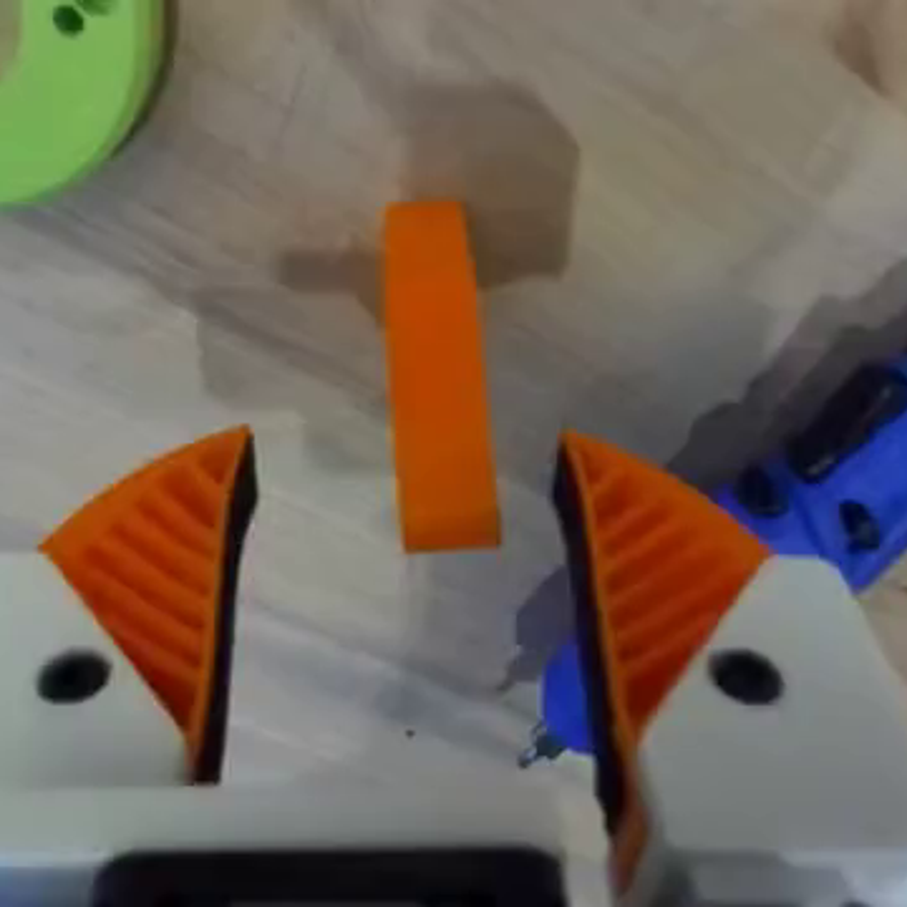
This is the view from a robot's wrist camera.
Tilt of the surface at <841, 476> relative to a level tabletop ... 35 deg
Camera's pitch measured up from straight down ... 34 deg
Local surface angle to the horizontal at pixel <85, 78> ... 1 deg
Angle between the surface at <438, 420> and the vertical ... 37 deg
